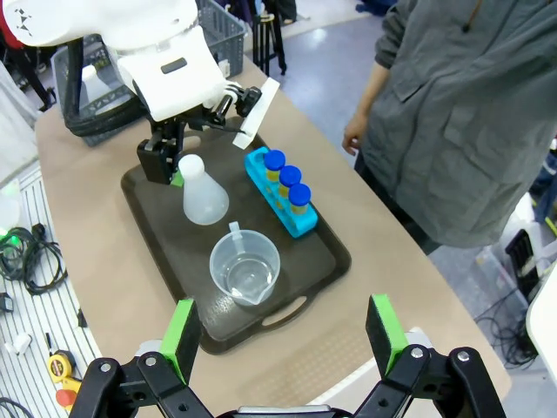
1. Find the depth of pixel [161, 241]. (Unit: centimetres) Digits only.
54.6
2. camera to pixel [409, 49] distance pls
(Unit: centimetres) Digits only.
47.9
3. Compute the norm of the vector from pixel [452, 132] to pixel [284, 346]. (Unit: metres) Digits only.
0.440
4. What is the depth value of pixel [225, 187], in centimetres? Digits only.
59.2
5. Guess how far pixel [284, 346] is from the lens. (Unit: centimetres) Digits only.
48.3
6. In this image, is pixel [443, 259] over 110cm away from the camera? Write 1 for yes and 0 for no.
1
